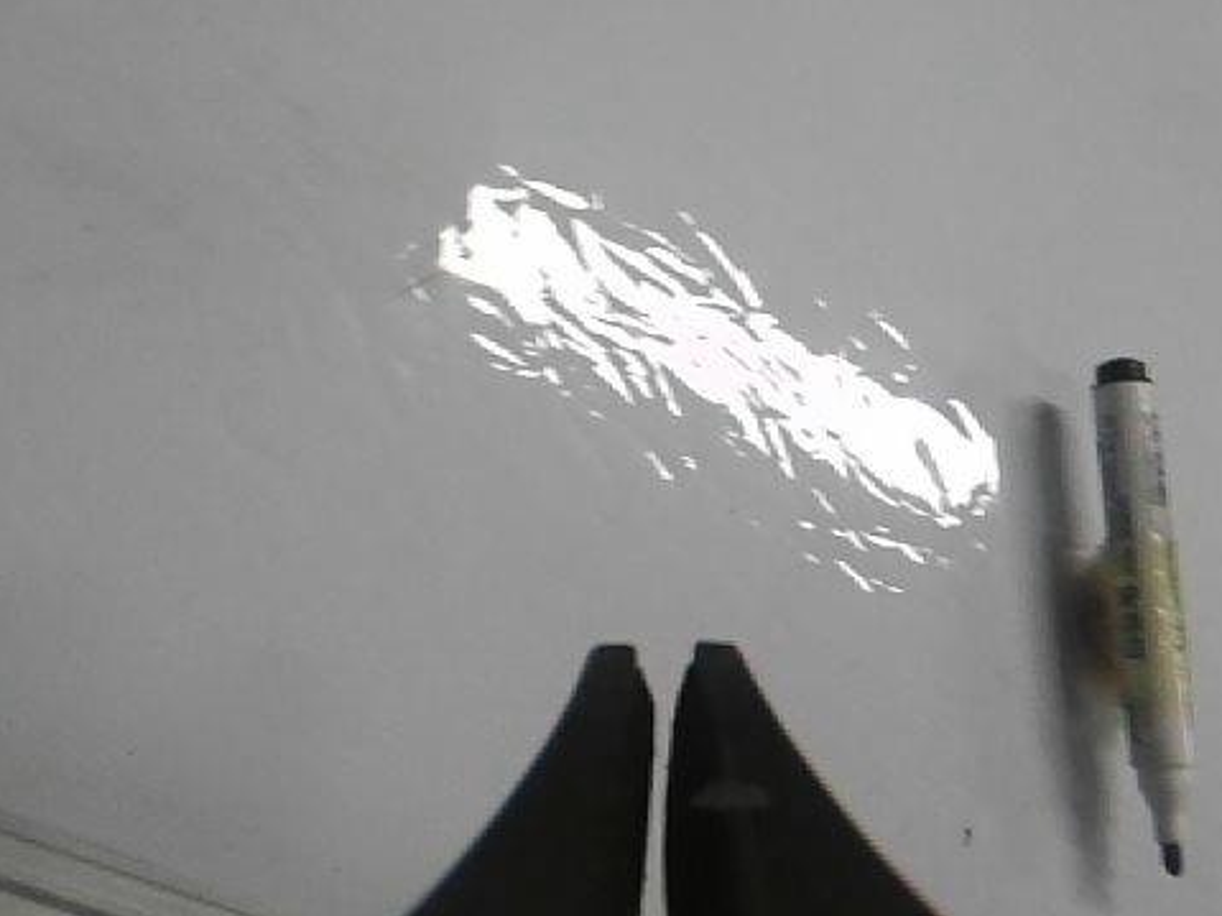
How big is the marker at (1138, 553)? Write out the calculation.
Physical size ≈ 13.2 cm
Edge pixels: (1114, 362), (1178, 873)
Size in the image = √((1178 - 1114)² + (873 - 362)²) = 515 px
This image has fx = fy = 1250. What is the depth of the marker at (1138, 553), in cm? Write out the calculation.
Distance = focal length · physical size / size in the image = 1250 · 13.2 / 515 = 32.0 cm
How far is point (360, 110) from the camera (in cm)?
30.5
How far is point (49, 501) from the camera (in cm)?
25.3
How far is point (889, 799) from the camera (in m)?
0.30
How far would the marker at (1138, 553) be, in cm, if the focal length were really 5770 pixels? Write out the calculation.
Distance = focal length · physical size / size in the image = 5770 · 13.2 / 515 = 147.9 cm
